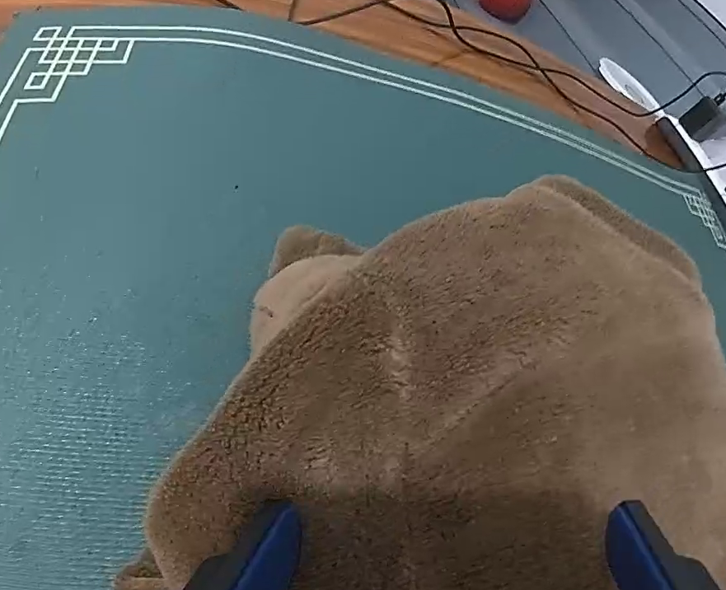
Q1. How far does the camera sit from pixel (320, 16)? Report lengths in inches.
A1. Around 14.8 inches.

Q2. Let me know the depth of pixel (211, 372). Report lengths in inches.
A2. Around 7.4 inches.

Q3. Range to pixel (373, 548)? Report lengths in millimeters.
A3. Around 107 millimeters.

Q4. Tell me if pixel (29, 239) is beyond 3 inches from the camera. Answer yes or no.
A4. Yes.

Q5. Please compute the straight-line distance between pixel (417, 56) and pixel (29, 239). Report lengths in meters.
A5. Around 0.335 meters.

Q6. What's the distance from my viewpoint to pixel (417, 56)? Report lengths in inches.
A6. Around 15.7 inches.

